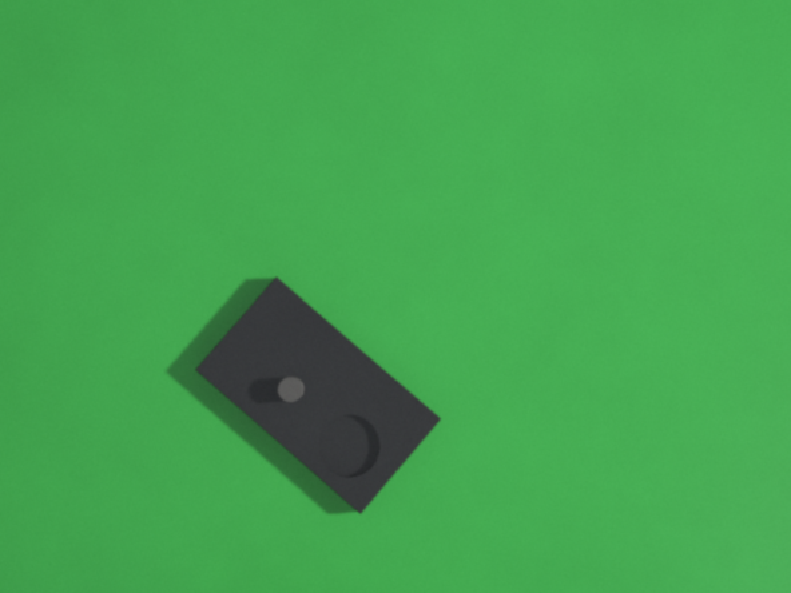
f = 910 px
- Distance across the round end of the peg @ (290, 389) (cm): 1.2
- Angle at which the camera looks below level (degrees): 86
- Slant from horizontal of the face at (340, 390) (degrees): 0
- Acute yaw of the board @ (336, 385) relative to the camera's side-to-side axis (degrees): 41
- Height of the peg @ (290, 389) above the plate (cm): 0.8
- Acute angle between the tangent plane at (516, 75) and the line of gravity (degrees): 90
